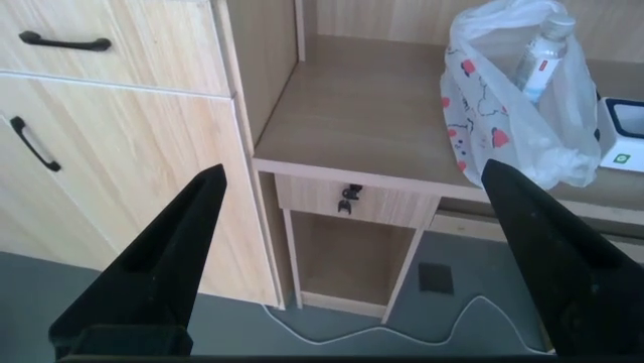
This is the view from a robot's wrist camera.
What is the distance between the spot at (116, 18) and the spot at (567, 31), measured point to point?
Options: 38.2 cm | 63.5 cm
63.5 cm
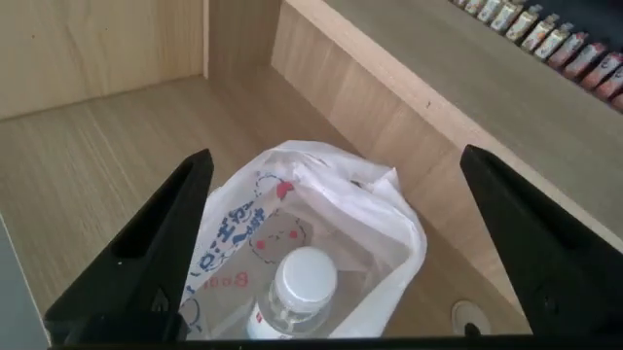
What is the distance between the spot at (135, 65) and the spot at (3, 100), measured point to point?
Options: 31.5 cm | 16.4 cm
16.4 cm
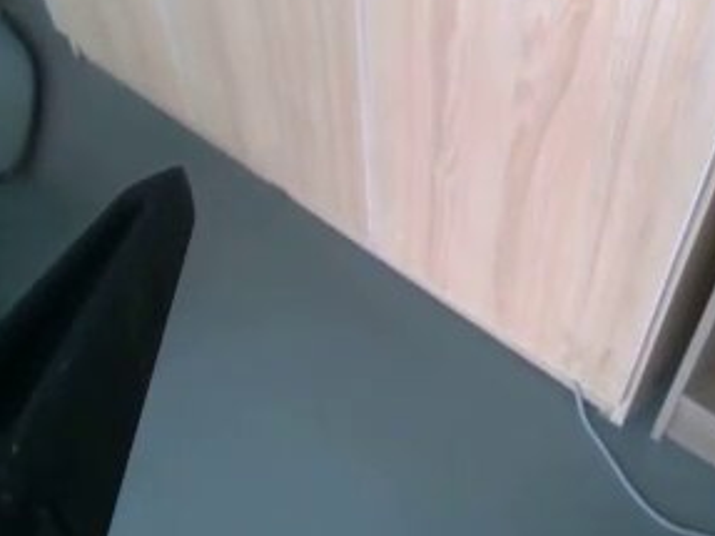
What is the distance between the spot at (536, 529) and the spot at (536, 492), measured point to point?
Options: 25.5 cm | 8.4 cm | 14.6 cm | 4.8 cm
4.8 cm
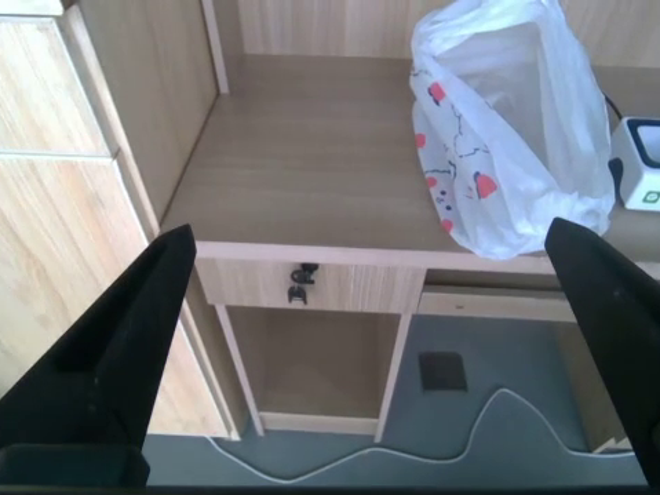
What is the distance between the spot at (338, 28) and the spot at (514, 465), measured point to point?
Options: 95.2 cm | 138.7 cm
95.2 cm
